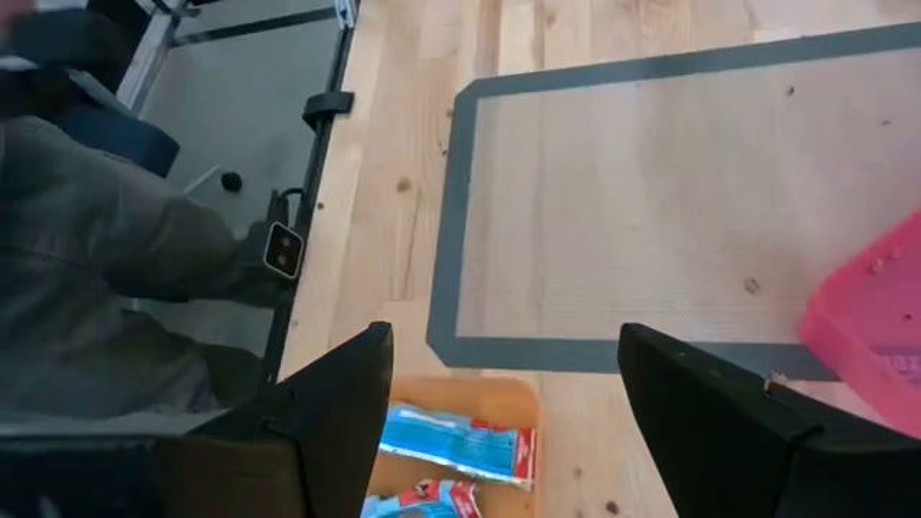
Prompt: Tell me whether the orange tray at (507,389) is above or below the gripper axis in the wrist view, and how far. Measure in m. Use signs: + is down.
Response: 0.158

Prompt: Compute the depth of the orange tray at (507,389) in camera coordinates. Measure in m.
Response: 0.351

